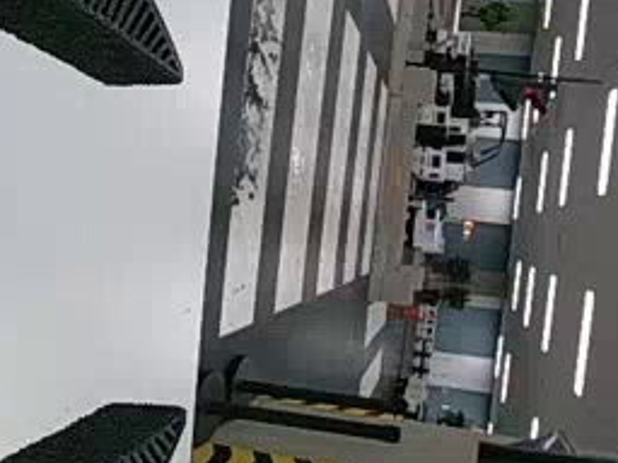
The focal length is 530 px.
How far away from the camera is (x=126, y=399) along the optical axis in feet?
1.697

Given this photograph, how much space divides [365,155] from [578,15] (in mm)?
5510

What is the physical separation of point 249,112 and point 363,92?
2.579m

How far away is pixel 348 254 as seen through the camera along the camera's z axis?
5.137 metres

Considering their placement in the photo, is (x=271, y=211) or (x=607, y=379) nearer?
(x=271, y=211)

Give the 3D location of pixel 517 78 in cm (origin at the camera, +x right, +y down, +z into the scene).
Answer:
(251.1, -185.1, 604.5)

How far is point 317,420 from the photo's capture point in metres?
2.235

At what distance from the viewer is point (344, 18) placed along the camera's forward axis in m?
4.002

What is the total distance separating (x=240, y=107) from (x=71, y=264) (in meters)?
2.117

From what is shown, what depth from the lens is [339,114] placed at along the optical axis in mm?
4141

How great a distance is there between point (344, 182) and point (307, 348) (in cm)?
145.3

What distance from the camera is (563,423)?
20.397 ft

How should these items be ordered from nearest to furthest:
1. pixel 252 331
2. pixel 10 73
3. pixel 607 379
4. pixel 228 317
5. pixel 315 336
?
pixel 10 73 → pixel 228 317 → pixel 252 331 → pixel 315 336 → pixel 607 379

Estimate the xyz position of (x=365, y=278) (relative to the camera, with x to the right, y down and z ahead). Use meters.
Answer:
(0.701, 0.570, 6.307)

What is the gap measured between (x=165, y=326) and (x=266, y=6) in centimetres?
236.2

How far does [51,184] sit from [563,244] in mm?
8217

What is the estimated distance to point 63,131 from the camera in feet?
1.337

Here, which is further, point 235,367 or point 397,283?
point 397,283

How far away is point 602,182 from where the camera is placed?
581.8cm

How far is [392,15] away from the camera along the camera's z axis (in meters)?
6.044

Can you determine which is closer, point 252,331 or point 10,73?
point 10,73

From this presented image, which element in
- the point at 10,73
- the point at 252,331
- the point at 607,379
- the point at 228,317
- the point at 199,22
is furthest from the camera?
the point at 607,379

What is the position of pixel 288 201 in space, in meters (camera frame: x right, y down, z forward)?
(-0.112, -0.182, 3.242)
